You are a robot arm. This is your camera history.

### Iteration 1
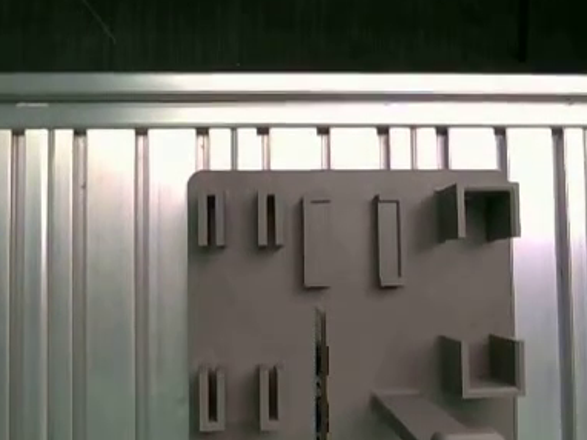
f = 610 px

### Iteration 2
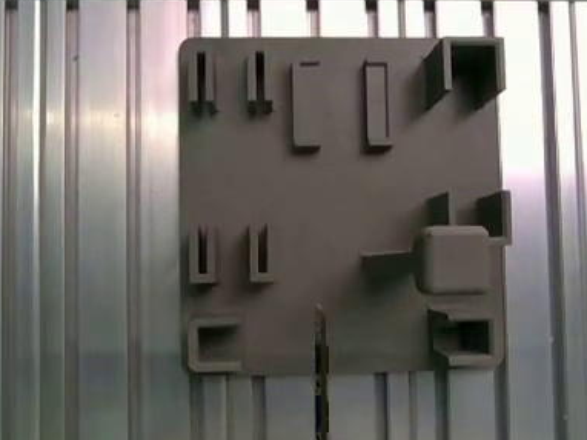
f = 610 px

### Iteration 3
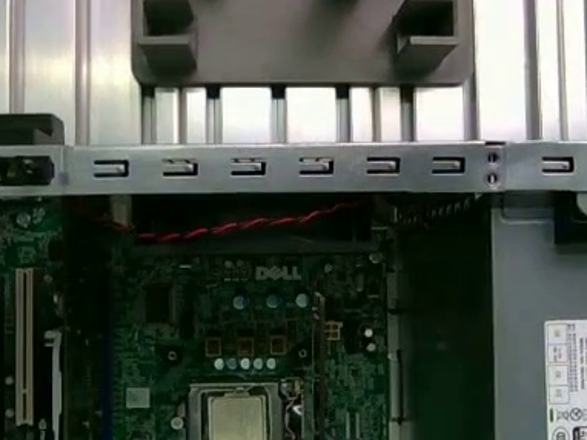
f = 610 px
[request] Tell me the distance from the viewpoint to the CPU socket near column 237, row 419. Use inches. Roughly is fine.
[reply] 13 inches
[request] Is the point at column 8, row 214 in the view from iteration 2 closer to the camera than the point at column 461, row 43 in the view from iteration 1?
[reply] yes
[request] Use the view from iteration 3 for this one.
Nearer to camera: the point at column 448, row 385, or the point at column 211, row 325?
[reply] the point at column 448, row 385
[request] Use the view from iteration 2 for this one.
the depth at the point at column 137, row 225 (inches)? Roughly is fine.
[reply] 15 inches
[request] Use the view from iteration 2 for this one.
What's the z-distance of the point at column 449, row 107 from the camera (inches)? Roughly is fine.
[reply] 16 inches
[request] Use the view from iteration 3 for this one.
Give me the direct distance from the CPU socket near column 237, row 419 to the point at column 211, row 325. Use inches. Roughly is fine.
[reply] 2 inches
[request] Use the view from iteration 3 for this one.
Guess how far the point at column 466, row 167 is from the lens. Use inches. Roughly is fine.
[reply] 8 inches
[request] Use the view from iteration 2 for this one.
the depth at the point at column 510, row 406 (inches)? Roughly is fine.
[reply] 15 inches
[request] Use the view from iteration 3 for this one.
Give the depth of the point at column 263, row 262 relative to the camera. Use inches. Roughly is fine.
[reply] 14 inches
